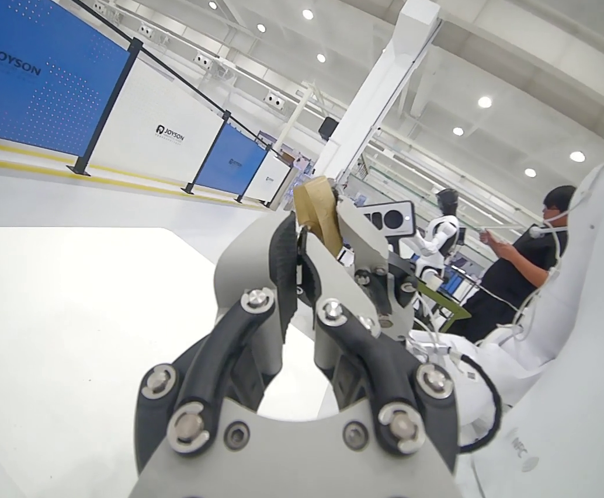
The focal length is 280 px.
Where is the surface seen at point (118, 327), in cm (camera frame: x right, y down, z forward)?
(-27.2, 11.6, 41.3)

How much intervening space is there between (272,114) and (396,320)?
725.2 cm

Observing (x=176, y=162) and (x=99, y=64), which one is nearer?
(x=99, y=64)

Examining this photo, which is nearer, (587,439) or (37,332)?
(587,439)

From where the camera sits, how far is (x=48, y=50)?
1.557 m

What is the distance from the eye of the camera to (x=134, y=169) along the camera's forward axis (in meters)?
2.737

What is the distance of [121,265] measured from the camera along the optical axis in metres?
0.535

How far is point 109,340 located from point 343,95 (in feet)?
23.821

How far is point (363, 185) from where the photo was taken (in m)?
6.855

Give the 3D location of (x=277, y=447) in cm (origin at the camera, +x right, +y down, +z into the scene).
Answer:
(-0.5, 4.5, 6.3)

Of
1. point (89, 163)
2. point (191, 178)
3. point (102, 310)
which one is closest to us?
point (102, 310)

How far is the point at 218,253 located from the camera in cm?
250.7

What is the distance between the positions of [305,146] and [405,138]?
2.383 metres

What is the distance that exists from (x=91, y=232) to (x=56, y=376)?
1.159 ft

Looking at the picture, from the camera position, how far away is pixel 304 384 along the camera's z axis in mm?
555

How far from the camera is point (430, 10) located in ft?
10.761

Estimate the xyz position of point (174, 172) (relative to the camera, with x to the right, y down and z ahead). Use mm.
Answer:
(-1488, -896, 3236)

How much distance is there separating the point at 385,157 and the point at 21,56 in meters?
6.390

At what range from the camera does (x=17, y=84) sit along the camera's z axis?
1534 mm

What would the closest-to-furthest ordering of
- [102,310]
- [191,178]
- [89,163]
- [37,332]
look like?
[37,332], [102,310], [89,163], [191,178]

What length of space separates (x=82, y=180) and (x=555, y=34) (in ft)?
18.232

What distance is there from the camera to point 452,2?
3387 mm

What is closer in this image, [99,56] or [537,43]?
[99,56]
